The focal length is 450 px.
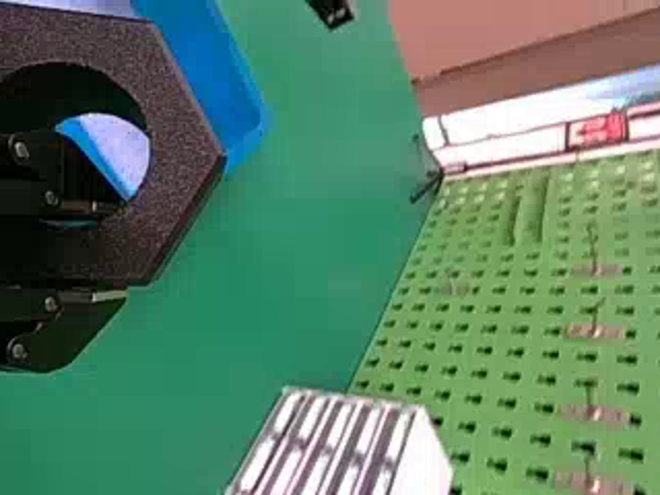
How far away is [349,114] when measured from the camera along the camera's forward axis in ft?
2.90

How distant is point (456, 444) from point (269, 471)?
11.03 inches

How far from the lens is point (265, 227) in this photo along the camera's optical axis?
2.153ft

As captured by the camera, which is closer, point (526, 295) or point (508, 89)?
point (526, 295)

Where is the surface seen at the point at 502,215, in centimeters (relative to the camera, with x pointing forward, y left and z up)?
(105.6, -39.7, 7.4)

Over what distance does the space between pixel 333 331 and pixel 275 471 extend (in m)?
0.28

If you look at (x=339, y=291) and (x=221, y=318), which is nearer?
(x=221, y=318)

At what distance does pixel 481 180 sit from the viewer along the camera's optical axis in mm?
1221

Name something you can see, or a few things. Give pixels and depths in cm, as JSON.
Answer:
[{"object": "blue bin", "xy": [234, 97], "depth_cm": 49.9}, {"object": "green counter", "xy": [304, 248], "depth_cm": 73.3}]

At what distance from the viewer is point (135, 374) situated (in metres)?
0.47

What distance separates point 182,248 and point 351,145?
0.46 metres

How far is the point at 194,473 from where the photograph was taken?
524 millimetres

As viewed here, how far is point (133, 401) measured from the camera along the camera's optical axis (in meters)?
0.47

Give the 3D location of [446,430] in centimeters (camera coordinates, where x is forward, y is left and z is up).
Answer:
(67.8, -17.5, -27.6)

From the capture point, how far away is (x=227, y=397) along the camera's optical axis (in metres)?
0.58

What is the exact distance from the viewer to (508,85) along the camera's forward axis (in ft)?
7.86

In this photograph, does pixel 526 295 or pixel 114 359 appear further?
pixel 526 295

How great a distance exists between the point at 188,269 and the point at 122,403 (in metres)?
0.17
